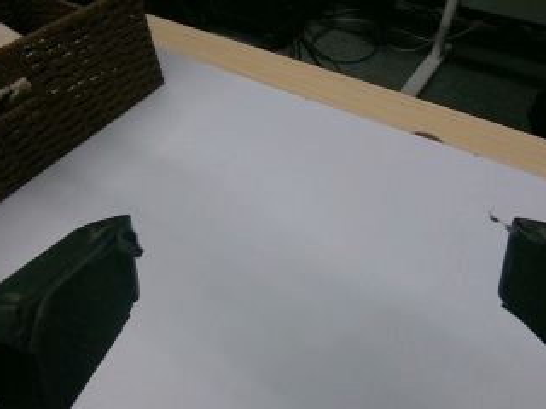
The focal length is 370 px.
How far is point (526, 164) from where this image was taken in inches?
15.65

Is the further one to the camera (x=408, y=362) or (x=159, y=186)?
(x=159, y=186)

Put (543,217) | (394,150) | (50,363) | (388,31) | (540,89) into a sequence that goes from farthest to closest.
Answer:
1. (388,31)
2. (540,89)
3. (394,150)
4. (543,217)
5. (50,363)

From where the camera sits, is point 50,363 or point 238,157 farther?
point 238,157

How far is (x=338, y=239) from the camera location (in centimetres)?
32.5

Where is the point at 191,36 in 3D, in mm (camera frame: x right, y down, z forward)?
(-127, -265, 585)

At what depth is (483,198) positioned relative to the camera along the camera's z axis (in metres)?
0.343

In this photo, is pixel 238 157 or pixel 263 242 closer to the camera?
pixel 263 242

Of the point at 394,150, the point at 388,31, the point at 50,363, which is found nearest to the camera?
the point at 50,363

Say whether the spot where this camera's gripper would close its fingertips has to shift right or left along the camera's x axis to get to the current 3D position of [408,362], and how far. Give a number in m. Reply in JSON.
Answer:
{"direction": "right", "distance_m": 0.084}

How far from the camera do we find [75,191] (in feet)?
1.217

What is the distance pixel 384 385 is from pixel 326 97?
350 mm

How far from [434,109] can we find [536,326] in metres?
0.435

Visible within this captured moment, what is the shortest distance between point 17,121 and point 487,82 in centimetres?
165.7

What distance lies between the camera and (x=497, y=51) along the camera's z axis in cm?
162.5

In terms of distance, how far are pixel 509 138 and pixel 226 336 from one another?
15.22 inches

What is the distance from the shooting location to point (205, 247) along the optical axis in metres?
0.326

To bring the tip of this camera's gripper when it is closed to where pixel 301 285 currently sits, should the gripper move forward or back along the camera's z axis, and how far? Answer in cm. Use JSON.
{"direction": "forward", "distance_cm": 18.9}

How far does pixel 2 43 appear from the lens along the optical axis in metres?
0.459

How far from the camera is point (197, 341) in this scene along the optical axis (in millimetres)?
277

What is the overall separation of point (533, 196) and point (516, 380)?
17.8cm

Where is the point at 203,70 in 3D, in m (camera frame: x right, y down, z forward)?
(-0.091, -0.178, 0.493)

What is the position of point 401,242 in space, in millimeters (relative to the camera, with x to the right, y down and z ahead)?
(112, 33, 320)

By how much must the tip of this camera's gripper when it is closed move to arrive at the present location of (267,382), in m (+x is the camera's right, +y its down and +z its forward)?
(-0.016, 0.117, 0.145)

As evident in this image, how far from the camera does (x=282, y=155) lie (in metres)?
0.391

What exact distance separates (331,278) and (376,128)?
19.2 centimetres

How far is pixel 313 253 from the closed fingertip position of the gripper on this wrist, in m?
0.211
